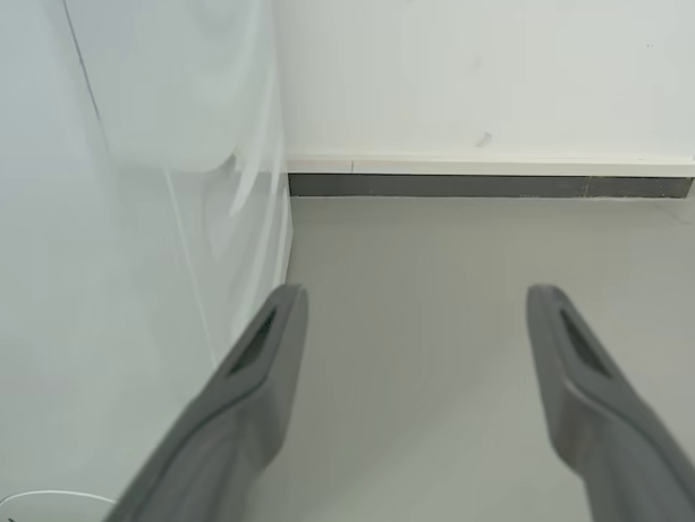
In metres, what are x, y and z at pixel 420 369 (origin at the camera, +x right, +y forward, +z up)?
(0.089, 0.674, -0.131)

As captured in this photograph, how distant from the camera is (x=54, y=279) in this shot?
0.937 feet

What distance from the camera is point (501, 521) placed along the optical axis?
0.520 meters

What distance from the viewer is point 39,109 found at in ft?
0.748

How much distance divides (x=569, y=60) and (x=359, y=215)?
404 millimetres

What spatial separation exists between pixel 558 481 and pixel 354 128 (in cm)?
60.0

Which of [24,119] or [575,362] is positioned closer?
[575,362]

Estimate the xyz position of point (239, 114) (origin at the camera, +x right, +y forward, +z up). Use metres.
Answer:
(-0.094, 0.512, 0.131)

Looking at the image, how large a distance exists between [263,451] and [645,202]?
101.6cm

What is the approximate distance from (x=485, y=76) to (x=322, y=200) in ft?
1.110

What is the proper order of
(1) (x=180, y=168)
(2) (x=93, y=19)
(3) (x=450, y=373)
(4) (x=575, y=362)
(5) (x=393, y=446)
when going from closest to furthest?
1. (4) (x=575, y=362)
2. (2) (x=93, y=19)
3. (1) (x=180, y=168)
4. (5) (x=393, y=446)
5. (3) (x=450, y=373)

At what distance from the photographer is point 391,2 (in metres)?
0.782

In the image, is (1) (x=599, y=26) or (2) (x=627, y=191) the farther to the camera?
(2) (x=627, y=191)

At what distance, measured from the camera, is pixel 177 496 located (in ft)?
0.235

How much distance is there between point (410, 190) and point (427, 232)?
106 millimetres

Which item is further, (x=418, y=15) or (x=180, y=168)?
(x=418, y=15)

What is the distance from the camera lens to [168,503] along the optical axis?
0.071 m

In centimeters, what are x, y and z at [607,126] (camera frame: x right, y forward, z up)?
(42.2, 87.4, 22.0)

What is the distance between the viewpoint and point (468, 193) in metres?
0.960

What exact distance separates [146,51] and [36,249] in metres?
0.108

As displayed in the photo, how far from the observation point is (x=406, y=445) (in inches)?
23.36

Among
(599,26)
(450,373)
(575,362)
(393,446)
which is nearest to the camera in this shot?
(575,362)

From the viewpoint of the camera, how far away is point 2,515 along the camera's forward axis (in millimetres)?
443
